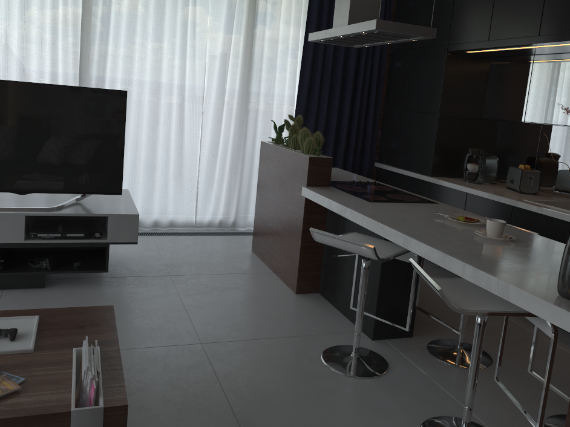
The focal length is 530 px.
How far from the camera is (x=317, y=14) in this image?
507cm

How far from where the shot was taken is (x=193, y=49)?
480cm

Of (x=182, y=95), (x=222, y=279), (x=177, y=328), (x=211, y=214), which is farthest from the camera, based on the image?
(x=211, y=214)

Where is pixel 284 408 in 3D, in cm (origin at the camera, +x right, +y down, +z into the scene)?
(0, 84, 239)

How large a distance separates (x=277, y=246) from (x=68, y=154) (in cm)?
163

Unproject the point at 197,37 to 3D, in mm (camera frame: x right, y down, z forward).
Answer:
(-810, -1626, 4830)

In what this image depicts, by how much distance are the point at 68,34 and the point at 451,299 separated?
3.92 m

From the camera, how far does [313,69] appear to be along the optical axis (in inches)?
207

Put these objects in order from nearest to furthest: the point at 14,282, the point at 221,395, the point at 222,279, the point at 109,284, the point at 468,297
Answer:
the point at 468,297 → the point at 221,395 → the point at 14,282 → the point at 109,284 → the point at 222,279

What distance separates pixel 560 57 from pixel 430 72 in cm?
108

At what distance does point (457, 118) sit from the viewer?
477 centimetres

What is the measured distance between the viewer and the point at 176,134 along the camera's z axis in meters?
4.95

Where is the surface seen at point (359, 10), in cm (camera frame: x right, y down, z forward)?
(53, -145, 375)

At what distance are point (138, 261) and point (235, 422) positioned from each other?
2134mm

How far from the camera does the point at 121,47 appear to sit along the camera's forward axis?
15.2ft

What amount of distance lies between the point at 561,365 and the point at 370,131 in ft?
10.2

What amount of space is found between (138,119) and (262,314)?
2.37m

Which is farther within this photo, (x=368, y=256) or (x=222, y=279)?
(x=222, y=279)

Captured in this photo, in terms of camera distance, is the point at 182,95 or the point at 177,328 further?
the point at 182,95

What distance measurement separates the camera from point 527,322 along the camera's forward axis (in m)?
3.67

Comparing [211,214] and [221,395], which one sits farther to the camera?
[211,214]

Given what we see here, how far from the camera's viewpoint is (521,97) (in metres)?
4.43

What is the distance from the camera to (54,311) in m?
2.30
